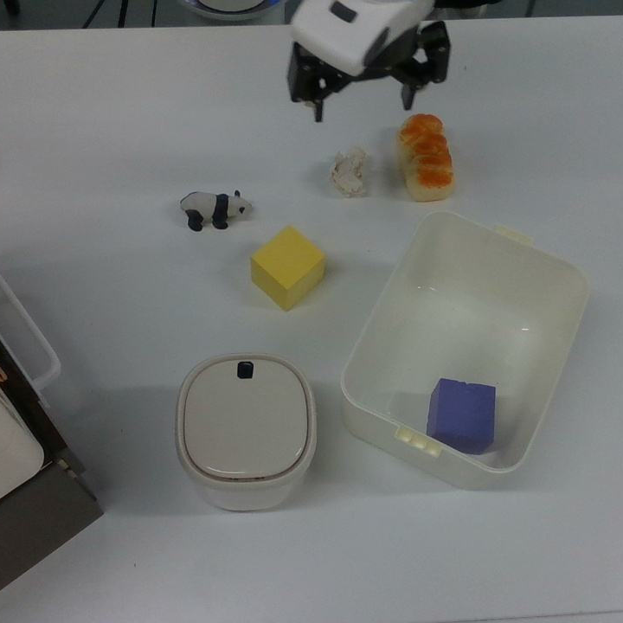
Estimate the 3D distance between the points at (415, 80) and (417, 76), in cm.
0.4
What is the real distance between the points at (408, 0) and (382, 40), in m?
0.035
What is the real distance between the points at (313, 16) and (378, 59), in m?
0.091
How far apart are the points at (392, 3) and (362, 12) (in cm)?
2.4
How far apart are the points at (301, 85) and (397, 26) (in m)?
0.139
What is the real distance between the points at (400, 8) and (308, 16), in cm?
6.9
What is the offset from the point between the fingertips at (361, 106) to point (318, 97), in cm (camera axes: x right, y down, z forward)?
-4.5, 0.4, -4.9
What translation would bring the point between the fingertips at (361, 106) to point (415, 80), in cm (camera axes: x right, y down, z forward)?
4.8, -1.2, -5.3
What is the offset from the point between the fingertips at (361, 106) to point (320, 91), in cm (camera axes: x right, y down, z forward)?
-4.4, 0.1, -5.8
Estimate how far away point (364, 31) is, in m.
0.582
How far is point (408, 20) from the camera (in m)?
0.604
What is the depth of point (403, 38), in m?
0.643
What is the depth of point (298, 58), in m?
0.699
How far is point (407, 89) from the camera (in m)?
0.771
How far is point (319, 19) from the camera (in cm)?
58.7
